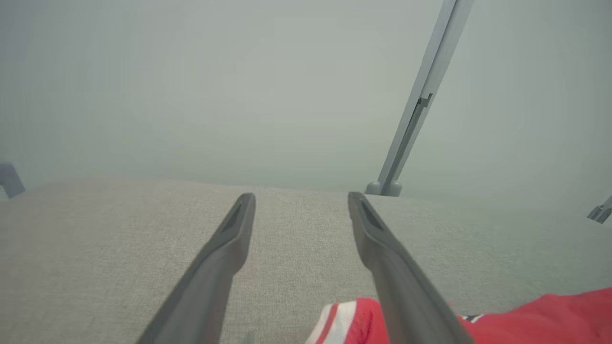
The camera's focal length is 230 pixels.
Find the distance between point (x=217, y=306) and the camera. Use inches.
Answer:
It's roughly 2.6 in from the lens.
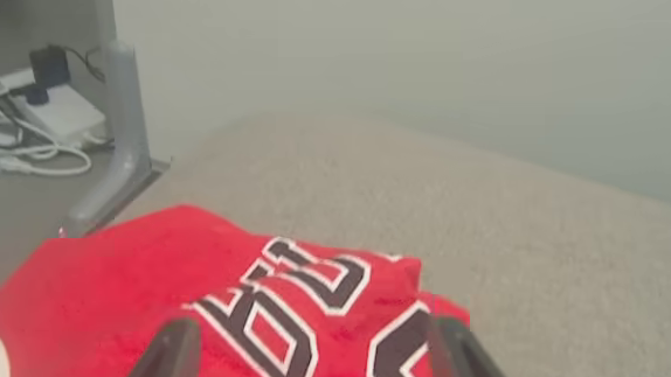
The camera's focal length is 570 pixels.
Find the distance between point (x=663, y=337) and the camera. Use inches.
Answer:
It's roughly 10.3 in from the lens.
